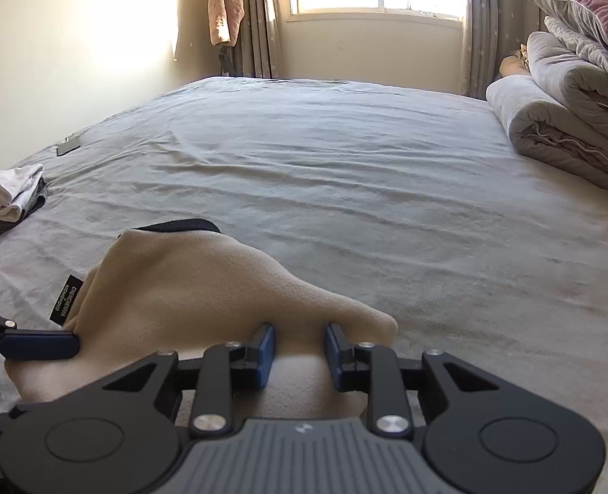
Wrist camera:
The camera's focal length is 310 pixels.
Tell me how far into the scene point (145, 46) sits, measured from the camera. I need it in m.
1.607
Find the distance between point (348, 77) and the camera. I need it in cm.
213.5
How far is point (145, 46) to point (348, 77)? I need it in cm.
152.0
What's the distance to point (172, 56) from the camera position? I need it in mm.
1857
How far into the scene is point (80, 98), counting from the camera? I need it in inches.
51.7
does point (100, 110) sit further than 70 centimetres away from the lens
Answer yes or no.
Yes
